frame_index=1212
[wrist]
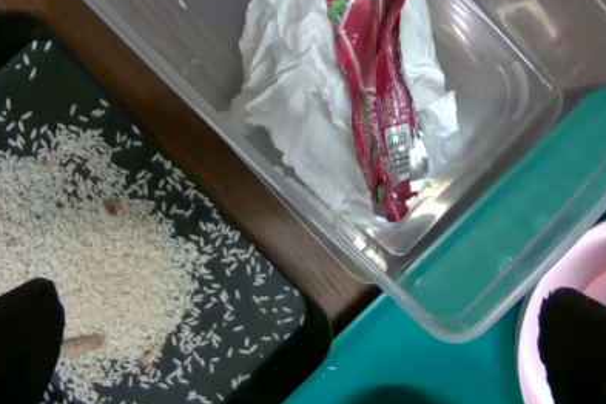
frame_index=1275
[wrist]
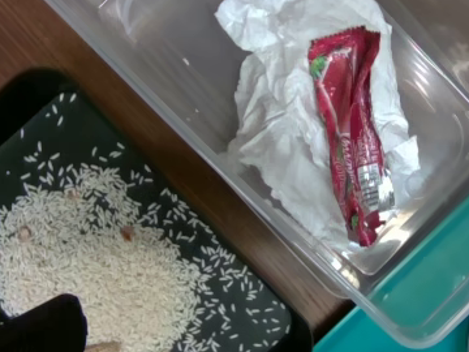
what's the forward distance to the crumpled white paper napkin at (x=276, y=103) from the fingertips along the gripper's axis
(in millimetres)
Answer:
195
